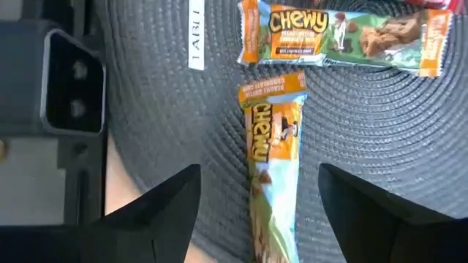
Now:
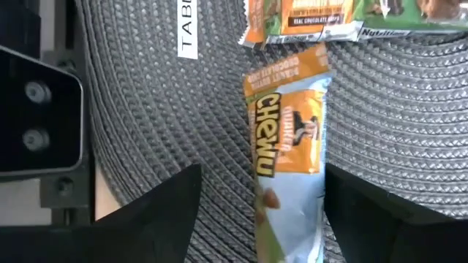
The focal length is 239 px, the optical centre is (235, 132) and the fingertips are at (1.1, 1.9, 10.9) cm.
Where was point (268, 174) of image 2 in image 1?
[263, 160]
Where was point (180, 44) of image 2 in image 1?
[191, 58]
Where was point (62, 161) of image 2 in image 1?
[92, 127]
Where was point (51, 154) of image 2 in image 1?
[85, 119]
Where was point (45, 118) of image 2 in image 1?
[82, 90]
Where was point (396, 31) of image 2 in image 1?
[347, 62]
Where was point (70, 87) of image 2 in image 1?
[97, 68]
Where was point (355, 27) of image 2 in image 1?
[320, 57]
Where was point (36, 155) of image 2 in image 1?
[76, 119]
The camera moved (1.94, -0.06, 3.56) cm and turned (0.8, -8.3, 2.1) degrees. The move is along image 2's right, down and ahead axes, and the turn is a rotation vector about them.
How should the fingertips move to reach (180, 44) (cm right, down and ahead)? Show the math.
In image 1: (191, 58)
Lens distortion: small
Without the rotation = (191, 58) rotated by (-0.8, 8.3, -2.1) degrees = (224, 64)
Parallax in x = 224 − 180 = 44 px
Pixels from centre = 224 − 235 = -11 px
Depth = (focal length × move right − pixels from centre × move ahead) ÷ parallax = (239 × 1.94 − (-11) × 3.56) ÷ 44 = (463.66 − (-39.16)) ÷ 44 = 502.82 ÷ 44 = 11.4 cm
Right of the camera = (x − centre x) × depth ÷ focal length = (180 − 235) × 11.4 ÷ 239 = -2.6 cm
Down from the camera = (y − centre y) × depth ÷ focal length = (44 − 132) × 11.4 ÷ 239 = -4.2 cm
Offset = (right, down, depth) − fingertips = (-2.6, -4.2, 11.4) − (1.1, 1.9, 10.9) = (-3.7, -6.1, 0.5) cm
Between the fingers? no
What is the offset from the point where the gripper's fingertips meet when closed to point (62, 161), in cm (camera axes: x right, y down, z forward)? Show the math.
In image 1: (92, 127)
Lens distortion: small
Without the rotation = (92, 127) rotated by (-0.8, 8.3, -2.1) degrees = (136, 135)
Parallax in x = 136 − 62 = 74 px
Pixels from centre = 136 − 235 = -99 px
Depth = (focal length × move right − pixels from centre × move ahead) ÷ parallax = (239 × 1.94 − (-99) × 3.56) ÷ 74 = (463.66 − (-352.44)) ÷ 74 = 816.1 ÷ 74 = 11.0 cm
Right of the camera ≈ -8.1 cm
Down from the camera ≈ 1.4 cm
Offset = (right, down, depth) − fingertips = (-8.1, 1.4, 11.0) − (1.1, 1.9, 10.9) = (-9.2, -0.5, 0.1) cm
Between the fingers? no
